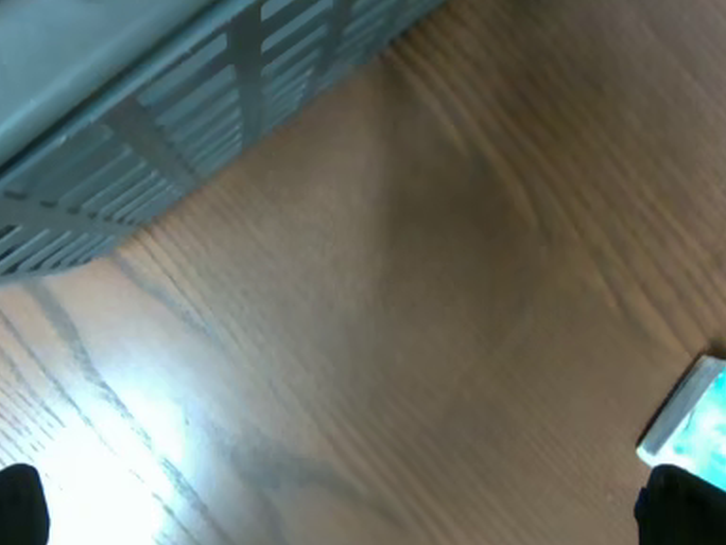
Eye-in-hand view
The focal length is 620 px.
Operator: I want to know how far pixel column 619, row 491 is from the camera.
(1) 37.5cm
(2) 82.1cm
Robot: (1) 37.5cm
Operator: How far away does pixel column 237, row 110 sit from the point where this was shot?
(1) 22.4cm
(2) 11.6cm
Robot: (1) 22.4cm
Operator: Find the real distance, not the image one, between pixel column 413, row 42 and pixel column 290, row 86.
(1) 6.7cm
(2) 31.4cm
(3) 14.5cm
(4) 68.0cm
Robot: (3) 14.5cm
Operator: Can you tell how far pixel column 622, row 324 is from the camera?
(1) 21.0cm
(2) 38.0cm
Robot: (2) 38.0cm
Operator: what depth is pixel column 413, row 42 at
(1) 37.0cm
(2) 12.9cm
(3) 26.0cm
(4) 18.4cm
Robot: (1) 37.0cm
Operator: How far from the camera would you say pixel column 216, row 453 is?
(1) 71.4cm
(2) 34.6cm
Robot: (2) 34.6cm
